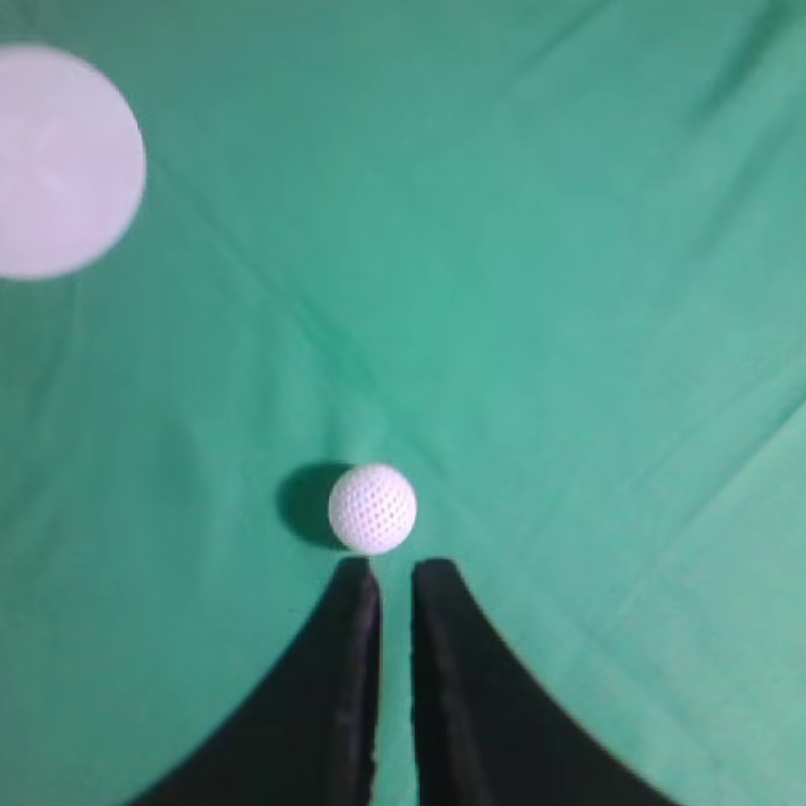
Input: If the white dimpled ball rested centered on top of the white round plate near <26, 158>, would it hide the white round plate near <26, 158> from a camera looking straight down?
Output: no
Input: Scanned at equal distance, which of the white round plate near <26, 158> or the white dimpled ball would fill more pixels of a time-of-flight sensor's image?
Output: the white round plate
